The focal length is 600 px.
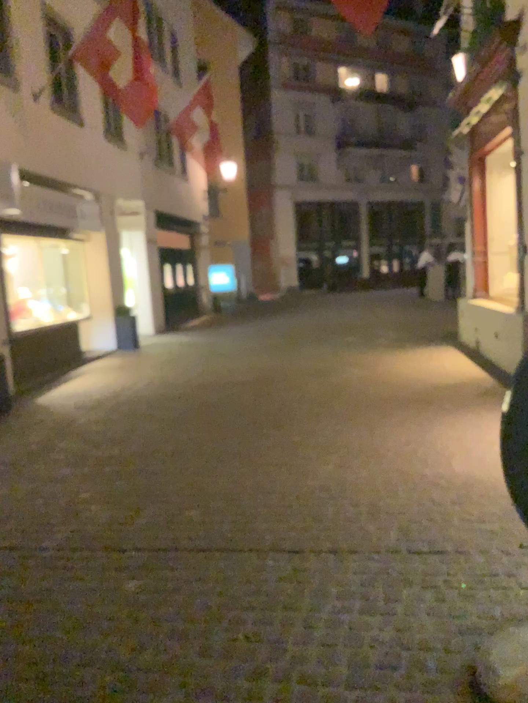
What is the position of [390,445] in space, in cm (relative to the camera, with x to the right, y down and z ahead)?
(97, 77, 455)

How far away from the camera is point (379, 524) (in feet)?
10.8

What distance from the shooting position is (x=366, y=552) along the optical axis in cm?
301

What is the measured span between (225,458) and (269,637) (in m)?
2.37

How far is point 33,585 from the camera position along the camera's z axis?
3.10m

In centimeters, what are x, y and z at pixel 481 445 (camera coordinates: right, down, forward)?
(155, 72, 425)

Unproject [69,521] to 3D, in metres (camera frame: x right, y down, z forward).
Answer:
(-1.25, 1.15, 3.86)

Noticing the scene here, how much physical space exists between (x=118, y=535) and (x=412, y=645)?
1.93 metres

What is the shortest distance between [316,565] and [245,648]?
66 centimetres

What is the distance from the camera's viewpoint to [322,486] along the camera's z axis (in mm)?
3953

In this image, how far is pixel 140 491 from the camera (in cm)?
424

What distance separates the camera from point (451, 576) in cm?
268

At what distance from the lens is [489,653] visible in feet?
6.95

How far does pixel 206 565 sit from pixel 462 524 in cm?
136

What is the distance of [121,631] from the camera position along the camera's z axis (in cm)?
260

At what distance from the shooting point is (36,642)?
2611 mm
